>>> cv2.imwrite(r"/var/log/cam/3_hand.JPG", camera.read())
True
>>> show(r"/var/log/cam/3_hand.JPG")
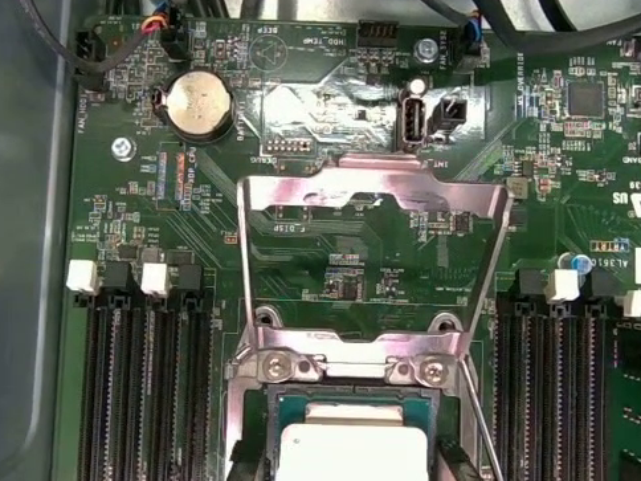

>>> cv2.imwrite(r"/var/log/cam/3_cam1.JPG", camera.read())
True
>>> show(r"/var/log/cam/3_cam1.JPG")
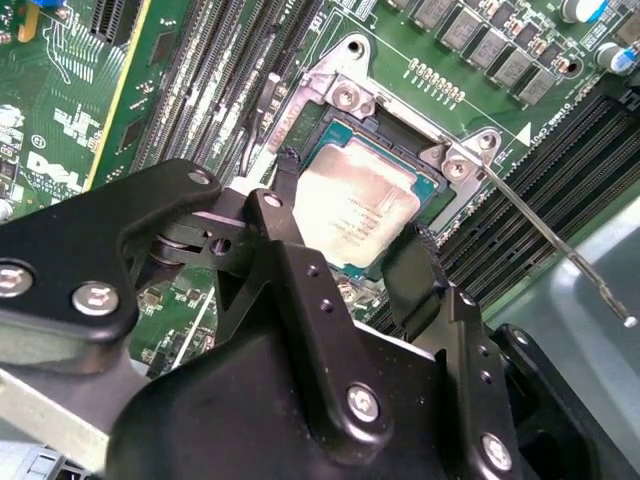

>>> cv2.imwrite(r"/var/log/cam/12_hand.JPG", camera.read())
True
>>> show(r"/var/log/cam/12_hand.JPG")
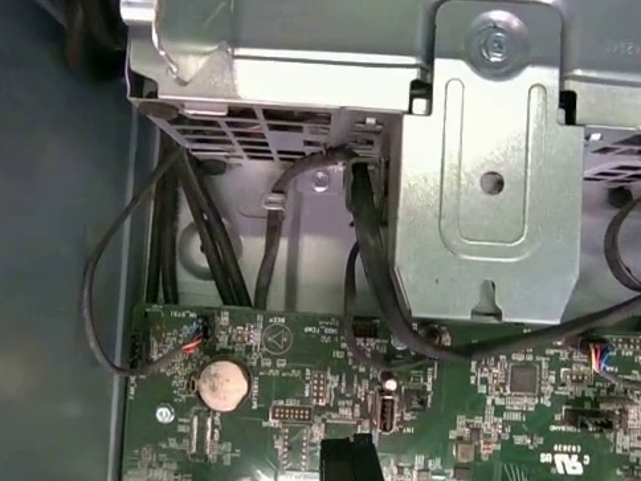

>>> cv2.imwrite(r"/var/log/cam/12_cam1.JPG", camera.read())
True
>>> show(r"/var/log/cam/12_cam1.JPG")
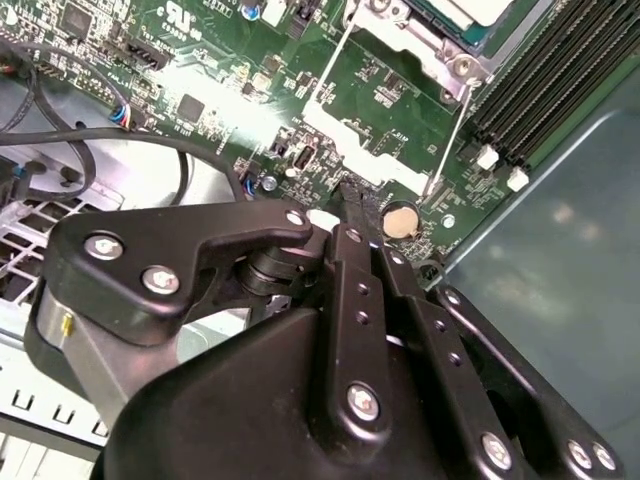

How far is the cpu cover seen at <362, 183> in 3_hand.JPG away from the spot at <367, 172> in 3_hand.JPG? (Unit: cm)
0.4
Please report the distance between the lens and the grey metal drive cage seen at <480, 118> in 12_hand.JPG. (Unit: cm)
13.6
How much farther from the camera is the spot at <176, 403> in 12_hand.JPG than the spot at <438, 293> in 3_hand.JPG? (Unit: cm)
5.1
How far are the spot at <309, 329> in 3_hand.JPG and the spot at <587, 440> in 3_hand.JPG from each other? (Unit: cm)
8.9
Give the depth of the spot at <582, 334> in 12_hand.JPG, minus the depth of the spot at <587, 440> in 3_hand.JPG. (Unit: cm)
5.4
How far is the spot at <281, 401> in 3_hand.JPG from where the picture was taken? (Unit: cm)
15.4
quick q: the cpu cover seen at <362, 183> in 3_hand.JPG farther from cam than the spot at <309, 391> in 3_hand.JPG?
No
